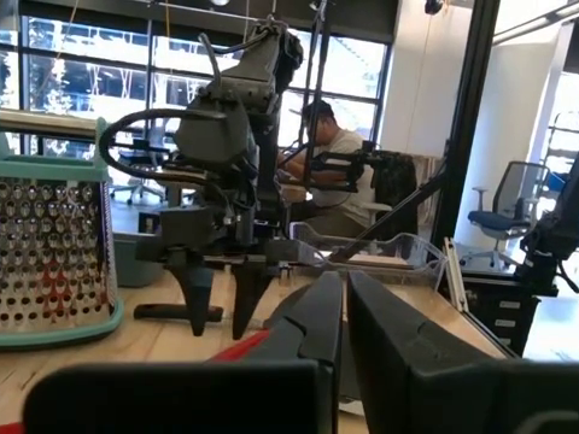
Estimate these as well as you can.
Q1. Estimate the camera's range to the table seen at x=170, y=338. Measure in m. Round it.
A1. 0.5

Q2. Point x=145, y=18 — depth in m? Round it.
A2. 4.4

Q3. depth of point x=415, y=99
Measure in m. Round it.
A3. 4.4

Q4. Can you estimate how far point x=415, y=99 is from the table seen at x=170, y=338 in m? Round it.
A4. 4.5

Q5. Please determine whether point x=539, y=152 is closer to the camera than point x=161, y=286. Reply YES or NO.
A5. NO

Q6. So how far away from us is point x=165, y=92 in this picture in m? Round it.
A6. 4.6

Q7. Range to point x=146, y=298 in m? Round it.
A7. 0.6

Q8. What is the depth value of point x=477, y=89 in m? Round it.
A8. 0.7

